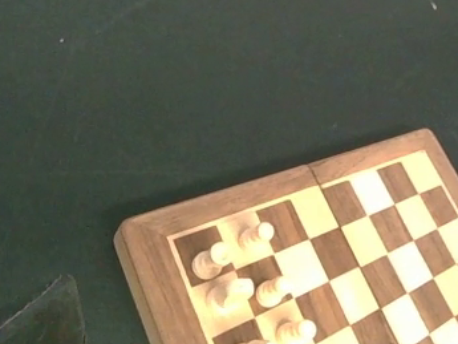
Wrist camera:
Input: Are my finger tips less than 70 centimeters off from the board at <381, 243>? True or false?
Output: True.
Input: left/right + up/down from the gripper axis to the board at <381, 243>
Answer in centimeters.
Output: Move 6.9 centimeters to the right and 16.5 centimeters down.
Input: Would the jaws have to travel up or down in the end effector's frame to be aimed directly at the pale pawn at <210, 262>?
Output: Shift down.
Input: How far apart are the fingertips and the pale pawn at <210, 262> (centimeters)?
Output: My estimate: 21.0 centimeters.
